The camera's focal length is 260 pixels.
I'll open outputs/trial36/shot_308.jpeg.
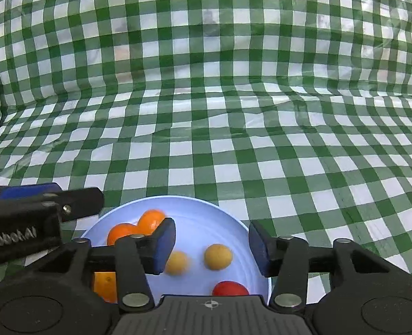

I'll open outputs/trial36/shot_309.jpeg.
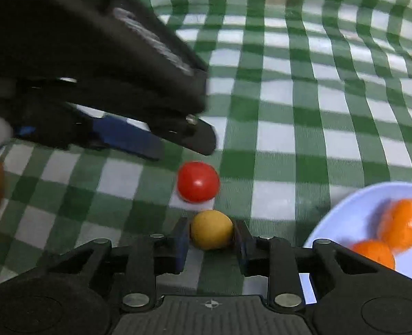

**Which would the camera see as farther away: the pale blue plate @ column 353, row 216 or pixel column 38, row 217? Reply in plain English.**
That's pixel column 38, row 217.

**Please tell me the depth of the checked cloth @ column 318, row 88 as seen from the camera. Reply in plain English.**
Close to 10.0 inches.

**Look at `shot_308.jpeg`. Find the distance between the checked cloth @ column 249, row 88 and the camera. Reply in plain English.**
The camera is 20.2 inches from the checked cloth @ column 249, row 88.

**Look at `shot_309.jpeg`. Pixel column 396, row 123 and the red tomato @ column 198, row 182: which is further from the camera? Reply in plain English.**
Farther: pixel column 396, row 123

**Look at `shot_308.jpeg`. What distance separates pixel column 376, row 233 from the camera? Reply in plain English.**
Pixel column 376, row 233 sits about 10.7 inches away.

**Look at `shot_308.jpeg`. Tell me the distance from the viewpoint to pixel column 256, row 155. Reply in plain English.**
The camera is 14.8 inches from pixel column 256, row 155.

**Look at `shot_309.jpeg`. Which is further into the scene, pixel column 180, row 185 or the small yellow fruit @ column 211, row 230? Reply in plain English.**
Pixel column 180, row 185 lies farther out.

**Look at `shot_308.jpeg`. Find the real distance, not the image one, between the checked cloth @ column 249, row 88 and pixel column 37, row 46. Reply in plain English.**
Best guess: 19.1 inches.

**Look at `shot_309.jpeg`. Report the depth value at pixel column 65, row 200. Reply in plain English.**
I'd estimate 7.5 inches.

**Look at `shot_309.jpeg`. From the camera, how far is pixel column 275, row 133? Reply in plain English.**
Somewhere near 8.8 inches.

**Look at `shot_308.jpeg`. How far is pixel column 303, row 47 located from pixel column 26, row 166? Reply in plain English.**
That's roughly 23.5 inches.

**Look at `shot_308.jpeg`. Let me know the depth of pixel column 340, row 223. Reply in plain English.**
It's about 11.4 inches away.

